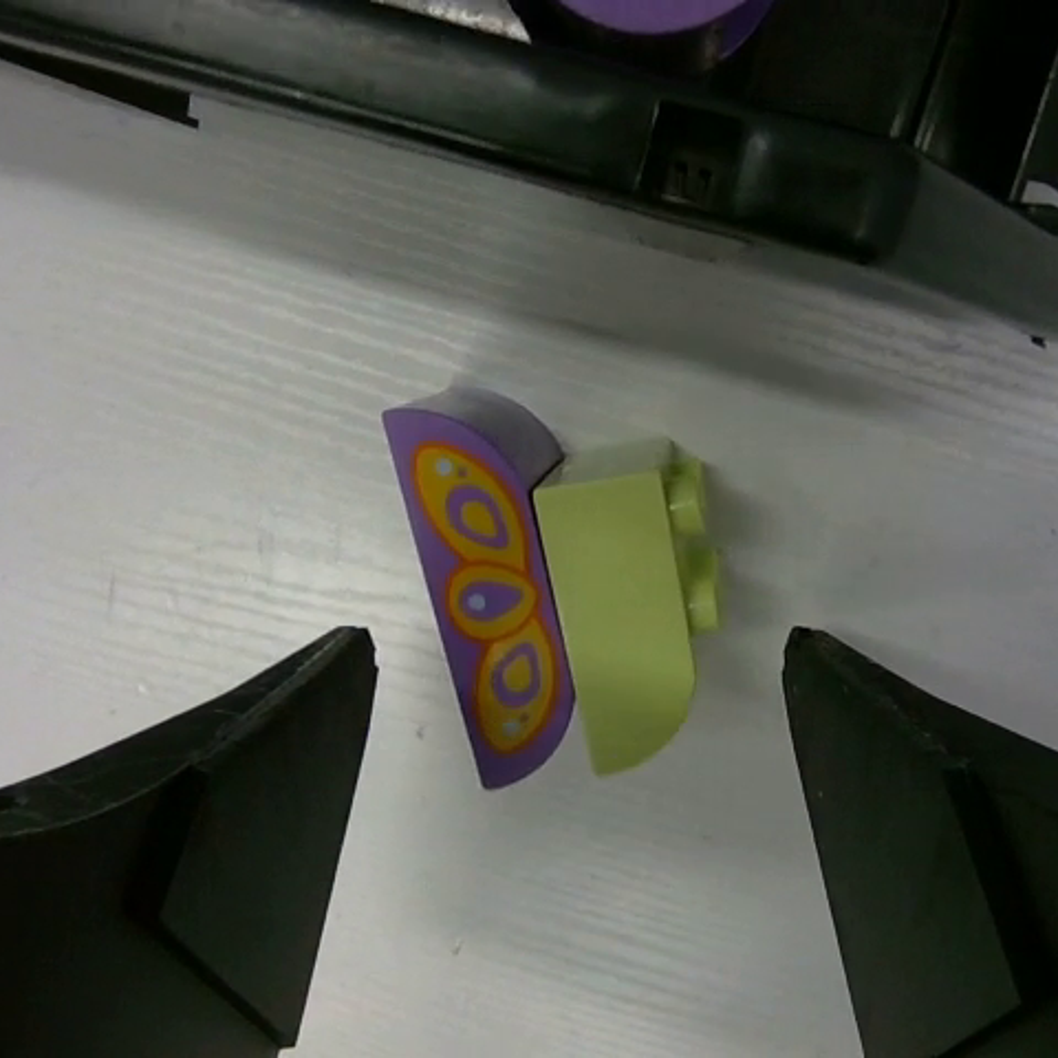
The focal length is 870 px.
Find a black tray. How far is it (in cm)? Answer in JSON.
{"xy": [829, 164], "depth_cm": 6.9}
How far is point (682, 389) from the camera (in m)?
0.153
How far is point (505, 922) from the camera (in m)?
0.186
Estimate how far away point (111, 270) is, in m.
0.164
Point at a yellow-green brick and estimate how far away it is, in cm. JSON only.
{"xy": [633, 567], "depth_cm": 13.0}
